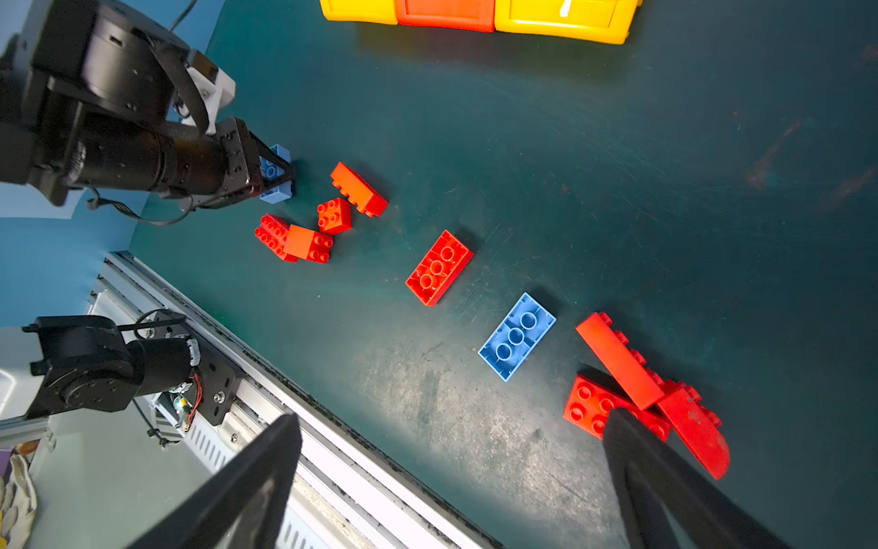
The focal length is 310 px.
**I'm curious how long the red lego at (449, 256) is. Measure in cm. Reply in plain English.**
Around 6.4 cm long.

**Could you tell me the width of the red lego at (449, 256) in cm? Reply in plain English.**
Something like 3.7 cm.

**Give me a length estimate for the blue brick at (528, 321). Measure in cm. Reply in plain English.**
Best guess, 6.6 cm.

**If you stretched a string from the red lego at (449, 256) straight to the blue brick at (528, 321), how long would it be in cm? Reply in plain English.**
Just about 9.3 cm.

